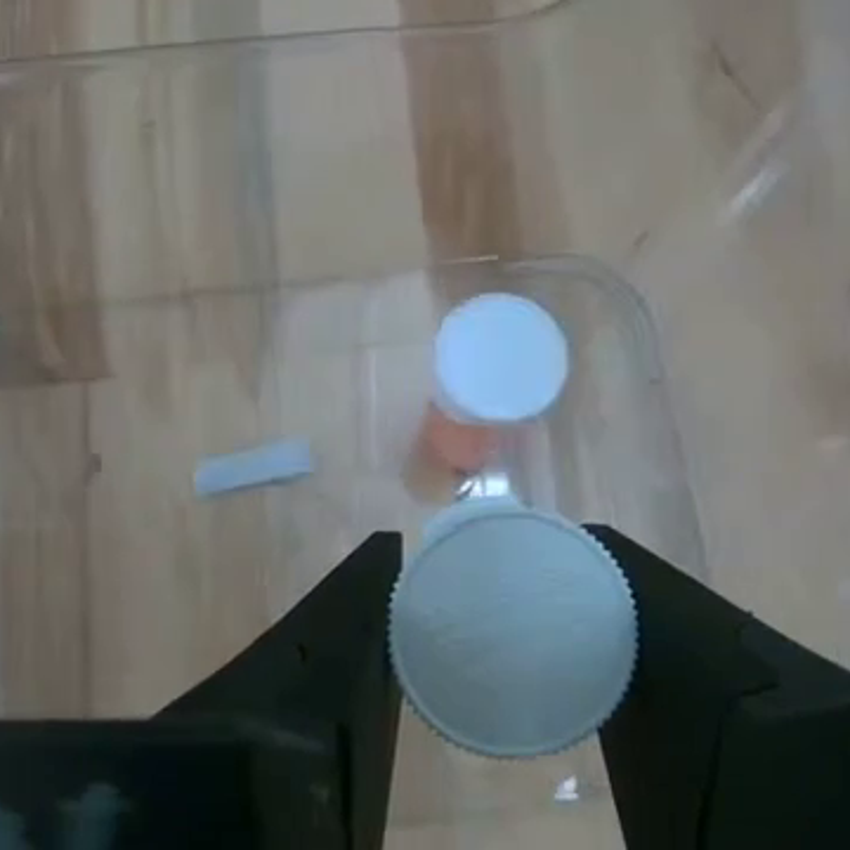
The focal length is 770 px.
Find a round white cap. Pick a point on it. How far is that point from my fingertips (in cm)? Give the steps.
Where the fingertips would meet: at (463, 559), depth ≈ 10.9 cm
Round white cap: at (513, 605), depth ≈ 7.6 cm
Ahead = object depth − fingertip depth = 7.6 − 10.9 = -3.3 cm
Right of the fingertips ≈ 0.2 cm
Down from the fingertips ≈ -0.1 cm
Total distance = √(ahead² + right² + down²) = √((-3.3)² + 0.2² + (-0.1)²) = 3.3 cm
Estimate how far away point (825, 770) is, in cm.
4.8
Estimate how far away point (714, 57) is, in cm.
25.6
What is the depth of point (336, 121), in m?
0.242
